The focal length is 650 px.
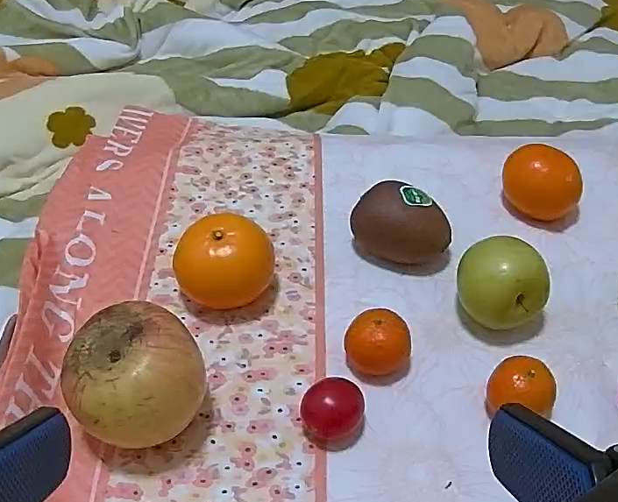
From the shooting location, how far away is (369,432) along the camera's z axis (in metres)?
0.33

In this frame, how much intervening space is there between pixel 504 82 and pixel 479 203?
0.58 m

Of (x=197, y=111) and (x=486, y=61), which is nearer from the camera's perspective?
(x=197, y=111)

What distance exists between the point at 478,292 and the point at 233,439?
15.5 cm

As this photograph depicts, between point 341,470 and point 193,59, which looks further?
point 193,59

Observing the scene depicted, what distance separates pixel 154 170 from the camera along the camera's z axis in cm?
47.8

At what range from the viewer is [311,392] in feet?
1.05

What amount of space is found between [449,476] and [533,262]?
0.13 metres

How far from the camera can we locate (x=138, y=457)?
0.32m

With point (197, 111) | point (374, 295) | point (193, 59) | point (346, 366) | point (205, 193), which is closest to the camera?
point (346, 366)

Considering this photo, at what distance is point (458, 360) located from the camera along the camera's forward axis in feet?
1.19

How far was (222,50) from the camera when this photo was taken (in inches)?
38.08

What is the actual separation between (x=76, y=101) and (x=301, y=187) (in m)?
0.50

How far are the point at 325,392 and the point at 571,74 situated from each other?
0.86m

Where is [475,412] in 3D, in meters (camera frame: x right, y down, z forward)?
(0.090, 0.086, 0.336)

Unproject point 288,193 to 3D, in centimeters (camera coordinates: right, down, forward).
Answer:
(-1.4, -4.1, 46.7)

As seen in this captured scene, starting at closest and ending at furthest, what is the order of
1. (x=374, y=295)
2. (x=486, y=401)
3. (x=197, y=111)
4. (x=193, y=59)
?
1. (x=486, y=401)
2. (x=374, y=295)
3. (x=197, y=111)
4. (x=193, y=59)

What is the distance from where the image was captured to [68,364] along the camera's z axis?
29.6 cm

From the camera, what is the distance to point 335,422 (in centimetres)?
31.4

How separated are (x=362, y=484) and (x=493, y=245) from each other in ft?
0.50

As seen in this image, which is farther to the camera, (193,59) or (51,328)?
(193,59)

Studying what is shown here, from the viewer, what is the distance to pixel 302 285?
15.85 inches

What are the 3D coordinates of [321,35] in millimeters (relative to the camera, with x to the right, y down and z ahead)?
(22, -349, 1022)
